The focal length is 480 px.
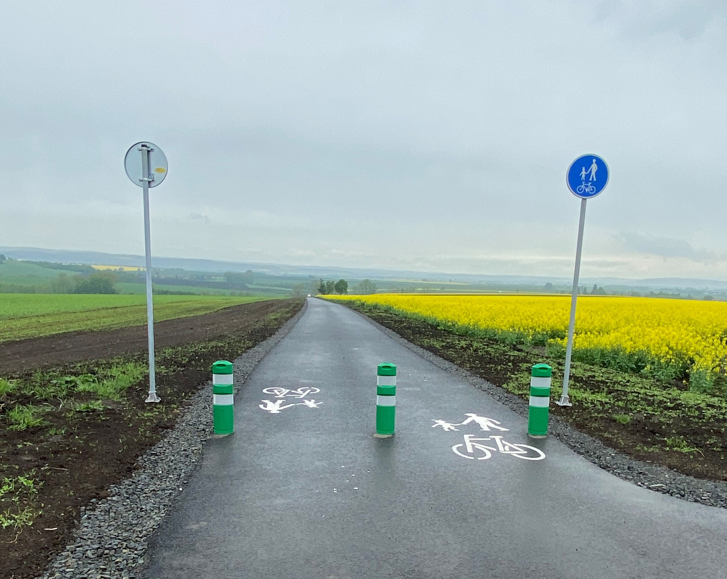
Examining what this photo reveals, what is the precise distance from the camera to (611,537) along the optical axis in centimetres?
387

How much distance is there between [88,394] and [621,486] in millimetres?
8220

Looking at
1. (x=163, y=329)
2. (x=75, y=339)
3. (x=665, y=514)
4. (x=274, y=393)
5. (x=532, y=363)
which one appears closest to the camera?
(x=665, y=514)

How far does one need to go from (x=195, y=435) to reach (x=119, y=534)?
2570 millimetres

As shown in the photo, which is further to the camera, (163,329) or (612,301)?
(612,301)

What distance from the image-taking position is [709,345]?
1355 cm

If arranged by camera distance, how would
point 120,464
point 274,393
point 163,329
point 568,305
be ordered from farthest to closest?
1. point 568,305
2. point 163,329
3. point 274,393
4. point 120,464

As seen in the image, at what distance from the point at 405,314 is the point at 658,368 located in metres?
20.2

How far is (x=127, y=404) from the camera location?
306 inches

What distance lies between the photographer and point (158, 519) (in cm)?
401

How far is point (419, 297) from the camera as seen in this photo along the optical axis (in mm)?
58688

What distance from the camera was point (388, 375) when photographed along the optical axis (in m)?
6.41

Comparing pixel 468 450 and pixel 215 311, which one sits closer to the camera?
pixel 468 450

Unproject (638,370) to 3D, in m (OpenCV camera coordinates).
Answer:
(7.20, 2.12, 12.66)

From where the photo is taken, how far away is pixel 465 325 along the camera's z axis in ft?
70.2

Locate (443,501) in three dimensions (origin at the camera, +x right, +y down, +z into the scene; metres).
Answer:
(0.73, 1.94, 4.43)

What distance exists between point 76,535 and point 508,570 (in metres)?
3.24

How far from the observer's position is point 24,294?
68.9 metres

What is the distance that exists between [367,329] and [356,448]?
15.7 m

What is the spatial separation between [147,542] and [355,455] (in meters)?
2.48

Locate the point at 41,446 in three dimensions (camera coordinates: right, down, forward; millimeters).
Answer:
(-3802, 1855, 5707)

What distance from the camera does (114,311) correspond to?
4134 cm

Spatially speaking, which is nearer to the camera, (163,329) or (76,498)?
(76,498)
